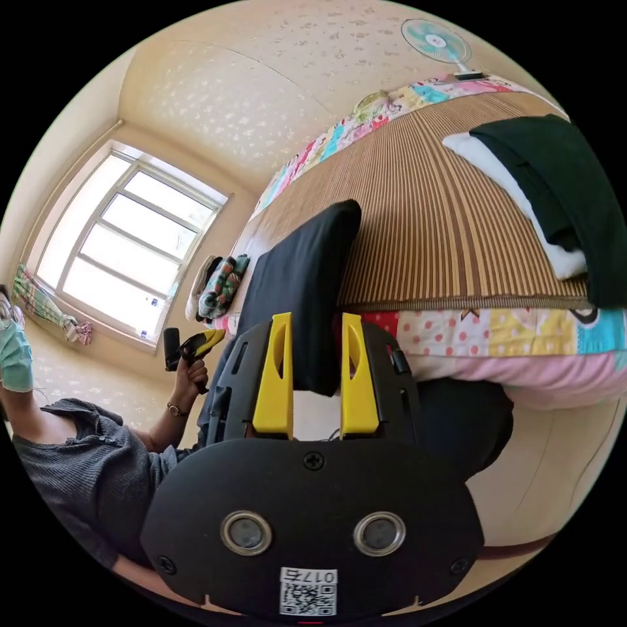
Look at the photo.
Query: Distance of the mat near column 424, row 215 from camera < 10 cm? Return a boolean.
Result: false
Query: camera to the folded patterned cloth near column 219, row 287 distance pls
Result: Estimated at 72.4 cm.
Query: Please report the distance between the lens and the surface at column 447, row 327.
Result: That's 16.6 cm.
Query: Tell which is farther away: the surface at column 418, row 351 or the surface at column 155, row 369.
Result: Looks like the surface at column 155, row 369.
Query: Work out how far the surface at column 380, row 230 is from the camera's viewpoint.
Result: The depth is 28.7 cm.
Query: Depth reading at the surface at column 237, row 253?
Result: I'd say 115.6 cm.
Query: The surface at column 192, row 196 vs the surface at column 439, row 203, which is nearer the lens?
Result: The nearer one is the surface at column 439, row 203.
